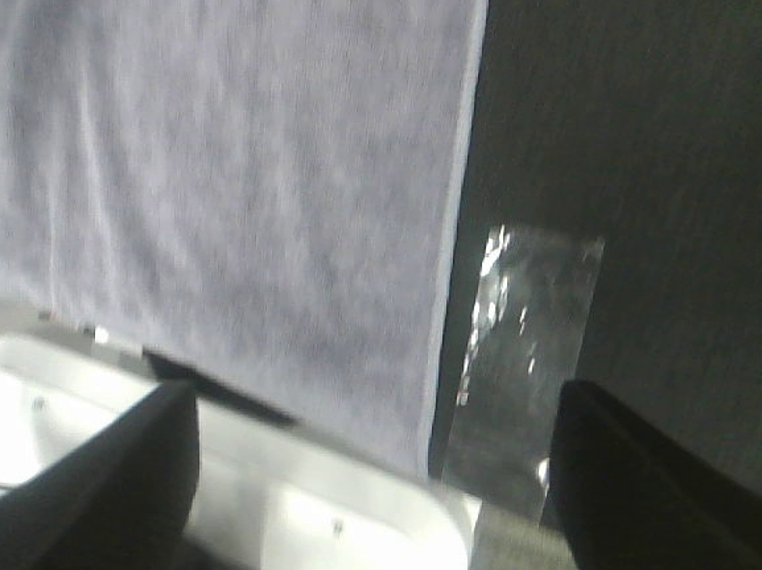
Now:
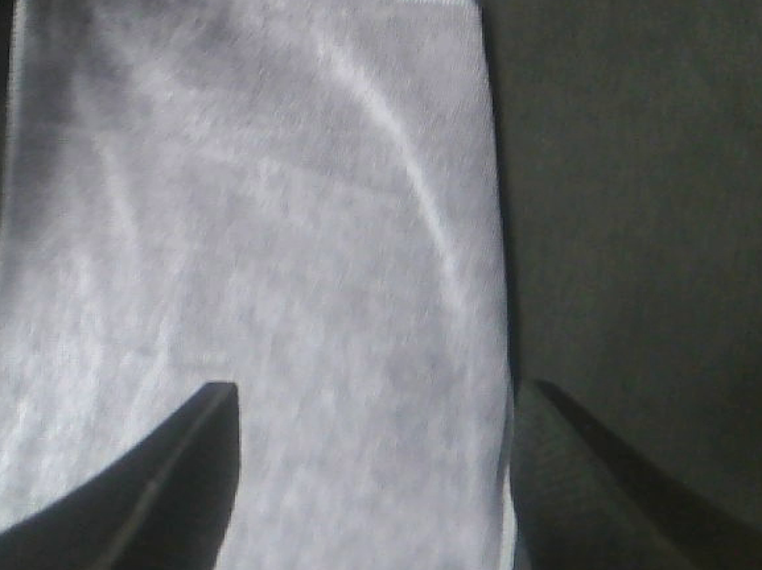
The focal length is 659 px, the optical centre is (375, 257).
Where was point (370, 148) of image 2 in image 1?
out of view
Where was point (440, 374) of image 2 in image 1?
out of view
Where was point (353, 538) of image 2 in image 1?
out of view
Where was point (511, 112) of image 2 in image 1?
out of view
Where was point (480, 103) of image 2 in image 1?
out of view
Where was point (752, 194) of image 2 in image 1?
out of view
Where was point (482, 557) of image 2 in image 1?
out of view
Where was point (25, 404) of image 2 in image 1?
out of view
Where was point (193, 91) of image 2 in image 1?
out of view
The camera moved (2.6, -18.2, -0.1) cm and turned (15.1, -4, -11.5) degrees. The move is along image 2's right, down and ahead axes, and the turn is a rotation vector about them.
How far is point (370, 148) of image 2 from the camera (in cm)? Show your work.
Match in image 1: out of view, so can't triangulate
Depth ≈ 31.6 cm
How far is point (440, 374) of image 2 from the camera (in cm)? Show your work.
Match in image 1: out of view, so can't triangulate
Depth ≈ 28.9 cm
